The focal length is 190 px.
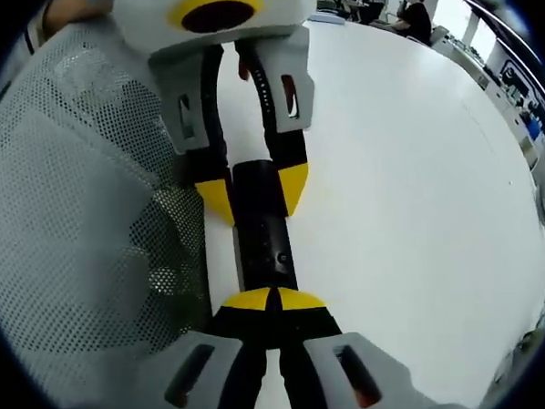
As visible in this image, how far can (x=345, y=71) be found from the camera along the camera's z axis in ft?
0.817

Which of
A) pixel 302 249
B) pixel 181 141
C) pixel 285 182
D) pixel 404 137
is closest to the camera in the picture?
pixel 181 141

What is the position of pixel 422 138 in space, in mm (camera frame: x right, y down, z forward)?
(207, -90, 193)

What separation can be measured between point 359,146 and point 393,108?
114 millimetres

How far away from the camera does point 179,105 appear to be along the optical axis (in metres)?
0.090

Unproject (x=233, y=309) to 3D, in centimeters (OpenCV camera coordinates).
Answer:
(-1.8, 5.0, 8.0)

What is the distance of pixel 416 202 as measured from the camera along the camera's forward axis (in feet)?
0.528

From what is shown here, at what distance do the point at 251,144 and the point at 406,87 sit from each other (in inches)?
12.41

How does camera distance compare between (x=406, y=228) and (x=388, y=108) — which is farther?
(x=388, y=108)

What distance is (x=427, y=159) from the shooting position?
18.0cm

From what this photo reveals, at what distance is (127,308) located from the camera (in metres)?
0.118

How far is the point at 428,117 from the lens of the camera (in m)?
0.211

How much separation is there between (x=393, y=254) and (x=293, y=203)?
0.104m

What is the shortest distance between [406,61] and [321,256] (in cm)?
53.0

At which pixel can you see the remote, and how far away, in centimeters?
(265, 243), 13.9 centimeters

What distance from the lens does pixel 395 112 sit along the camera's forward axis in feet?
0.690

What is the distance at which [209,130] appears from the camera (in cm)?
10.5

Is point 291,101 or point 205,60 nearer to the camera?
point 205,60

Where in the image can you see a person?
[412,15]
